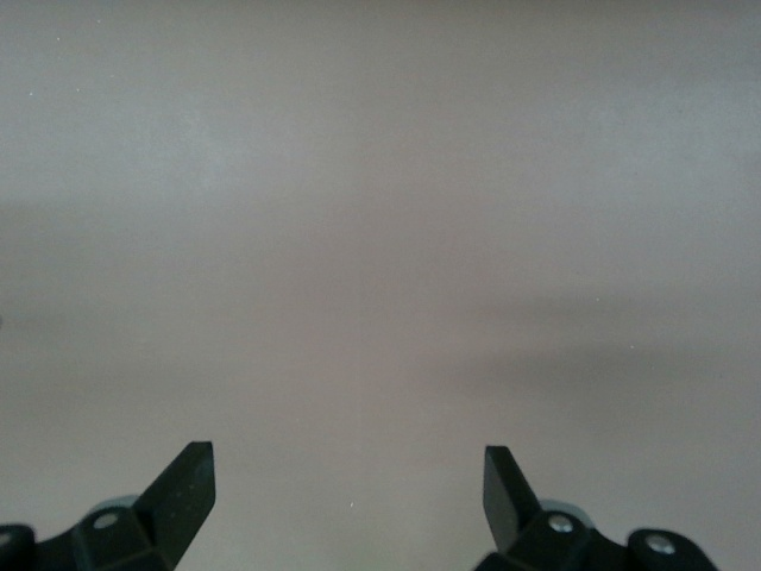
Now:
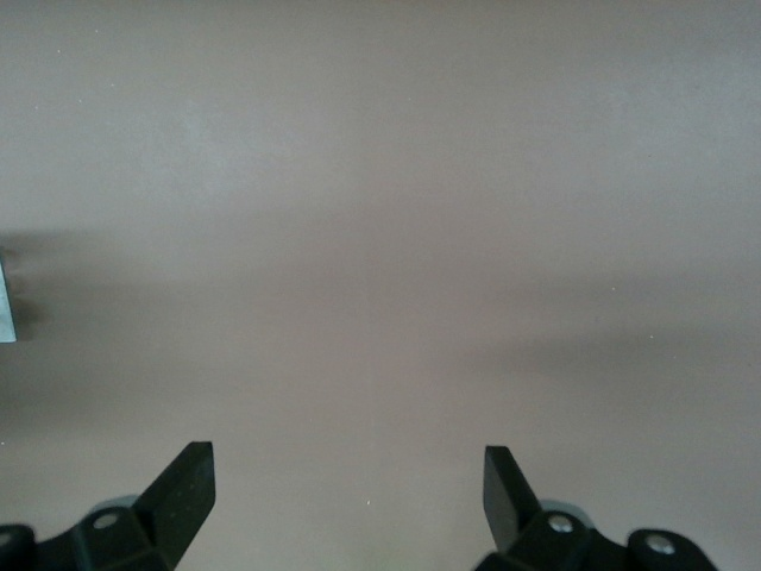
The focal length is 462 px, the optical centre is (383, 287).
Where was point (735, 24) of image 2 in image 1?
[716, 55]
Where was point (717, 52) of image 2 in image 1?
[700, 80]
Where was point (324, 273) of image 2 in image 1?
[317, 273]
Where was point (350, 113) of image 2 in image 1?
[350, 117]
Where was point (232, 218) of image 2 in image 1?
[227, 215]
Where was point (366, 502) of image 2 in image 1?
[349, 505]
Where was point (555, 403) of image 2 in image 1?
[539, 410]
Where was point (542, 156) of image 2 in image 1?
[535, 169]
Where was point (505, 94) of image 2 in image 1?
[502, 107]
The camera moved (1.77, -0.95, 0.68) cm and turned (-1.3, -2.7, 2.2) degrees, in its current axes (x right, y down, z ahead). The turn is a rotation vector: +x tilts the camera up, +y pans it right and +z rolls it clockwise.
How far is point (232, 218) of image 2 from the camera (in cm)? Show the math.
In image 1: (227, 215)
Lens distortion: small
Without the rotation = (227, 215) rotated by (1.3, 2.7, -2.2) degrees = (248, 211)
Parallax in x = 248 − 232 = 16 px
Pixels from centre = 248 − 383 = -135 px
Depth = (focal length × move right − pixels from centre × move ahead) ÷ parallax = (462 × 1.77 − (-135) × 0.68) ÷ 16 = (817.74 − (-91.8)) ÷ 16 = 909.54 ÷ 16 = 56.8 cm
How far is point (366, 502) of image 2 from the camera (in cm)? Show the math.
In image 1: (349, 505)
Lens distortion: small
Without the rotation = (349, 505) rotated by (1.3, 2.7, -2.2) degrees = (379, 493)
Parallax in x = 379 − 366 = 13 px
Pixels from centre = 379 − 383 = -4 px
Depth = (focal length × move right − pixels from centre × move ahead) ÷ parallax = (462 × 1.77 − (-4) × 0.68) ÷ 13 = (817.74 − (-2.72)) ÷ 13 = 820.46 ÷ 13 = 63.1 cm
